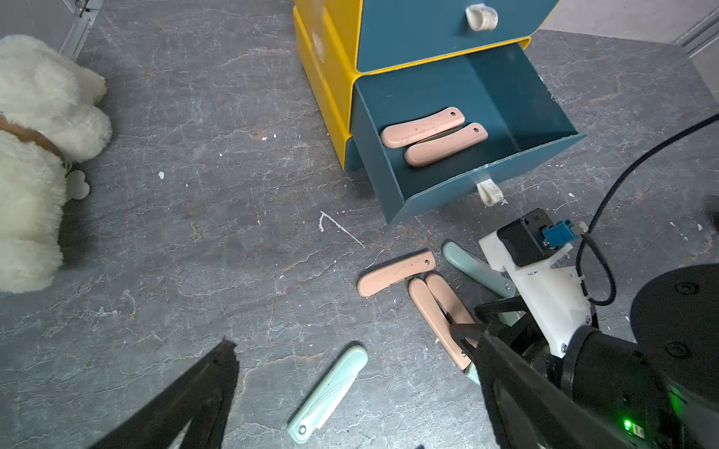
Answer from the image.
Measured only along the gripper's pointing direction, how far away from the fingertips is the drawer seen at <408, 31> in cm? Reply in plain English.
The forward offset of the drawer seen at <408, 31> from the gripper's fingertips along the gripper's pointing direction is 15.3 cm.
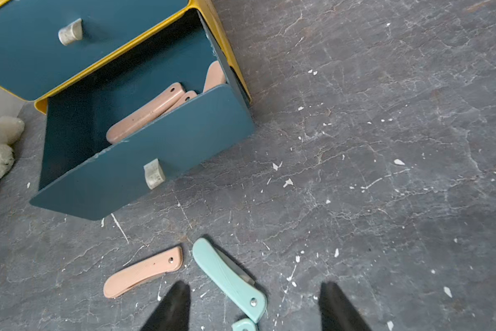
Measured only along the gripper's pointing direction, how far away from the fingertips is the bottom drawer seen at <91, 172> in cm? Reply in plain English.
The forward offset of the bottom drawer from the gripper's fingertips along the gripper's pointing direction is 12.4 cm.
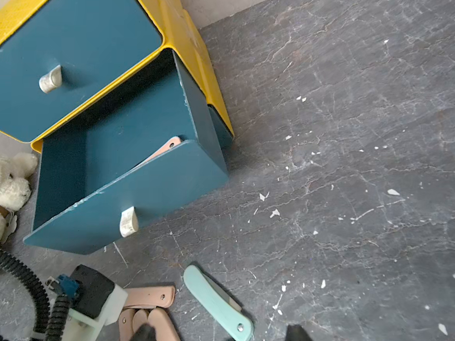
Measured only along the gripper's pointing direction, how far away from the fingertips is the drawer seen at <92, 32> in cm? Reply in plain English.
The forward offset of the drawer seen at <92, 32> from the gripper's fingertips along the gripper's pointing direction is 17.2 cm.
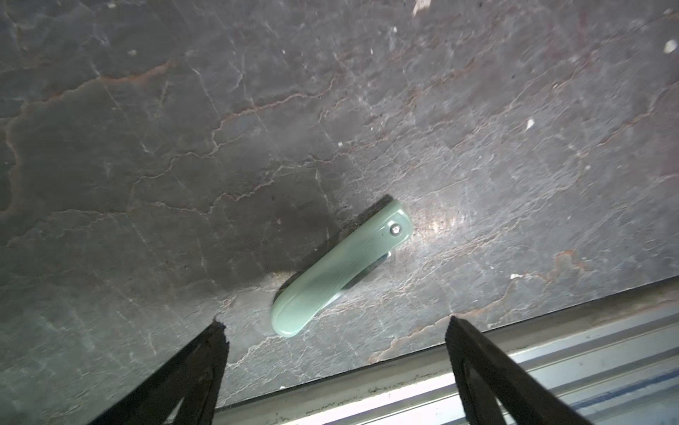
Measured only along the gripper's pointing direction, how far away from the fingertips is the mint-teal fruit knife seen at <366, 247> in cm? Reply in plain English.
The forward offset of the mint-teal fruit knife from the gripper's fingertips along the gripper's pointing direction is 4.6 cm.
